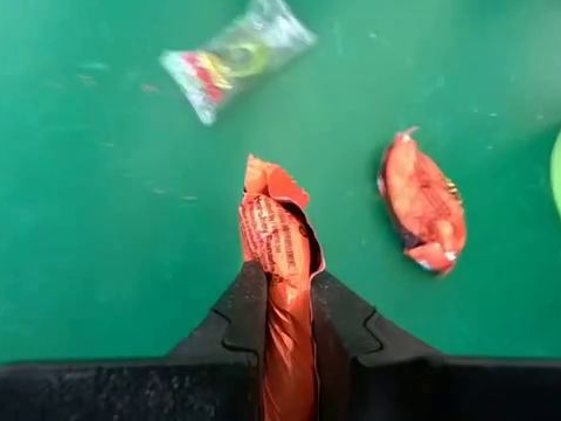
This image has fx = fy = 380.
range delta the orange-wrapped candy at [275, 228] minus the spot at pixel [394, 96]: -12 cm
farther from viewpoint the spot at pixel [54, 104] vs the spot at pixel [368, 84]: the spot at pixel [368, 84]
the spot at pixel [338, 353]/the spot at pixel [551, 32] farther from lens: the spot at pixel [551, 32]
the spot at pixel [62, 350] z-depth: 15 cm
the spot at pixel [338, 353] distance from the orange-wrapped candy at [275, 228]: 4 cm
